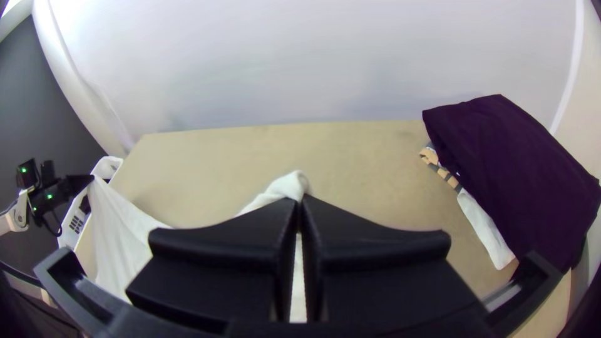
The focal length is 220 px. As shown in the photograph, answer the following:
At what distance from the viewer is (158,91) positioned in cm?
61.9

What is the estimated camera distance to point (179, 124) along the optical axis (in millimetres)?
720

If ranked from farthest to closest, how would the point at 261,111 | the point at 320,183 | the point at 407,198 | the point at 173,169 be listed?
the point at 261,111
the point at 173,169
the point at 320,183
the point at 407,198

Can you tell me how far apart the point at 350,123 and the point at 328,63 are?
5.51 inches

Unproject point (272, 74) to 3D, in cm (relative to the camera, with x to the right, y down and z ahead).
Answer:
(-6.9, -16.4, 49.3)

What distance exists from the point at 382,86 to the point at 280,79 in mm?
240

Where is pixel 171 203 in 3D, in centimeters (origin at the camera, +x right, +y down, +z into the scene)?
(-27.7, 12.8, 39.0)

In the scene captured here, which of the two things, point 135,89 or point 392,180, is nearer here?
point 392,180

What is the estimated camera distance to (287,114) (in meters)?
0.568

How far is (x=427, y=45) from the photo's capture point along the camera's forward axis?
34.6 centimetres

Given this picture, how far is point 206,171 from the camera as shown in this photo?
0.432 metres

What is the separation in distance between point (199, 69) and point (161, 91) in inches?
8.77

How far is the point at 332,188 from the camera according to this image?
322 mm

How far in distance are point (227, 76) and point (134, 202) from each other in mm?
426

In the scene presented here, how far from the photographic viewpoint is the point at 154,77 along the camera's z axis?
57.7cm

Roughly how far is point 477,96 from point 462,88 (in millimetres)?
50

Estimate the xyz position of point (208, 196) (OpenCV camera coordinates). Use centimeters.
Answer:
(-17.7, 10.2, 37.8)

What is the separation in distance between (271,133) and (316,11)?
0.272 metres

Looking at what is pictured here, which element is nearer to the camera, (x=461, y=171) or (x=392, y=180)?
(x=461, y=171)

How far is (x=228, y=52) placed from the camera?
0.472m

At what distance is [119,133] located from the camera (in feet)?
2.991

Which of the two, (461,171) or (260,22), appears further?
(260,22)

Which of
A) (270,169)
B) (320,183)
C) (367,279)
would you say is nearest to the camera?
(367,279)
